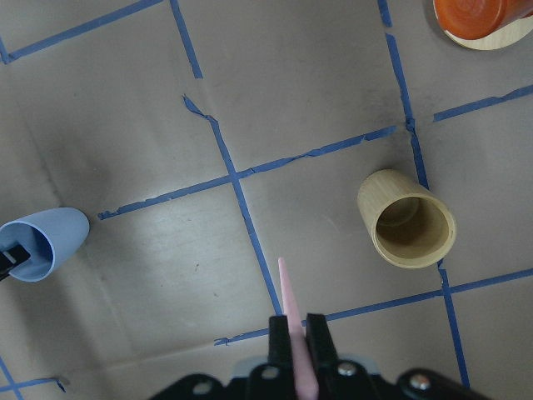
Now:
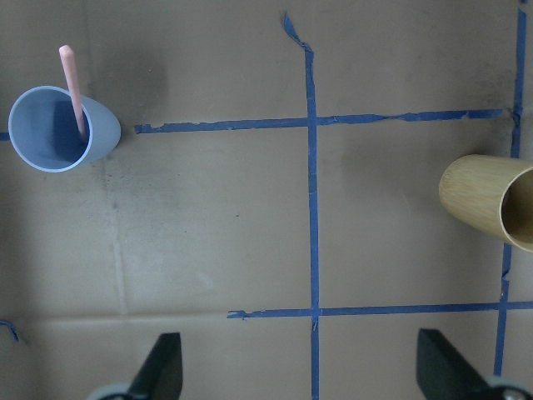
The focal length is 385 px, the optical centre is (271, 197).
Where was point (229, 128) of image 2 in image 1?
[169, 199]
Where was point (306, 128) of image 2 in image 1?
[230, 184]
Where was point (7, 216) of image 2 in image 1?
[28, 302]
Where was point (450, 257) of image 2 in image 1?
[385, 260]
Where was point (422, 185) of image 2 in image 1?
[343, 206]
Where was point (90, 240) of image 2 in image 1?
[93, 307]
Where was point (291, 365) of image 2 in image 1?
hidden
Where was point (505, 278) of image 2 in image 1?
[441, 268]
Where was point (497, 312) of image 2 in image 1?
[442, 297]
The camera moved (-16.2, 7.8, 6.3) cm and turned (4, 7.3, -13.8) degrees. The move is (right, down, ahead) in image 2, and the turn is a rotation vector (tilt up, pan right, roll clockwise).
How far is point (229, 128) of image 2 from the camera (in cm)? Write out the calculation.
In image 1: (169, 199)
Lens distortion: small
With the camera's turn undone = (169, 199) rotated by (-4, -7.3, 13.8) degrees = (114, 195)
Shift in x = 114 - 229 = -115 px
Pixels from centre = 114 - 271 = -157 px
Depth = (focal length * move right - pixels from centre * move ahead) / shift = (385 * (-16.2) - (-157) * 6.3) / (-115) = (-6237 - (-989.1)) / (-115) = -5247.9 / (-115) = 45.6 cm
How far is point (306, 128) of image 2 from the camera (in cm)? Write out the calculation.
In image 1: (230, 184)
Lens distortion: small
With the camera's turn undone = (230, 184) rotated by (-4, -7.3, 13.8) degrees = (181, 195)
Shift in x = 181 - 306 = -125 px
Pixels from centre = 181 - 271 = -90 px
Depth = (focal length * move right - pixels from centre * move ahead) / shift = (385 * (-16.2) - (-90) * 6.3) / (-125) = (-6237 - (-567)) / (-125) = -5670 / (-125) = 45.4 cm
